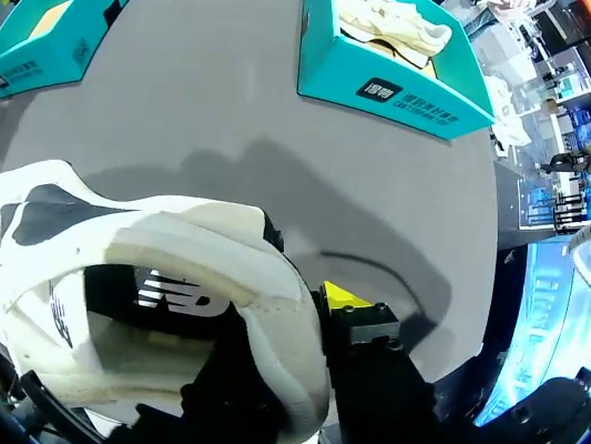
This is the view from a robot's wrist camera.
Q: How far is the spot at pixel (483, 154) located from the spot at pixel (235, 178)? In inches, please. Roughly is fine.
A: 26
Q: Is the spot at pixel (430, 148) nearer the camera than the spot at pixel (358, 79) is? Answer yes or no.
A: no
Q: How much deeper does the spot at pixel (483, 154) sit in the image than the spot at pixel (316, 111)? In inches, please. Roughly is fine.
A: 6
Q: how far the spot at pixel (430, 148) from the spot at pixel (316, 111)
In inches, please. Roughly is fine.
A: 10
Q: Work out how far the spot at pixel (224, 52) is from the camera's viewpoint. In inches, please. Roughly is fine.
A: 12
